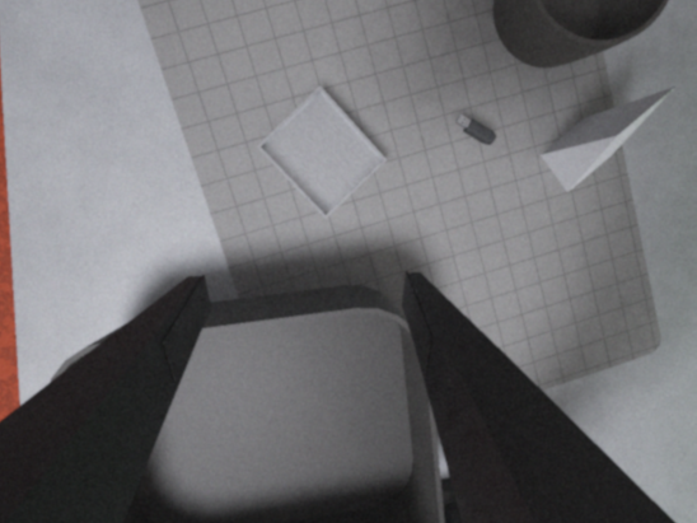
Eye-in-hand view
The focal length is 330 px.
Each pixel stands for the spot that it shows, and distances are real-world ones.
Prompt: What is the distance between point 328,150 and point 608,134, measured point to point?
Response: 23.5 cm

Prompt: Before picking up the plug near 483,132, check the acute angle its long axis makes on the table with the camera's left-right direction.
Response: 29 degrees

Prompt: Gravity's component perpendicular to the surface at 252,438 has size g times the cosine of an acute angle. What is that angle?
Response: 0 degrees

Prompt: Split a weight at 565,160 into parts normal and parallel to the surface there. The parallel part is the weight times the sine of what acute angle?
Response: 90 degrees

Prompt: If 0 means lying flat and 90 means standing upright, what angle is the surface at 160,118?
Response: 0 degrees

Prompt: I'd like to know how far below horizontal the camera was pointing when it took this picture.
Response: 80 degrees

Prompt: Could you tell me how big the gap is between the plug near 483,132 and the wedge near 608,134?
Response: 5.5 cm

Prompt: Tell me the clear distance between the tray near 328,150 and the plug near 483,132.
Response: 7.9 cm

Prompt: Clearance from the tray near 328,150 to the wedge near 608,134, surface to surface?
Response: 16.3 cm

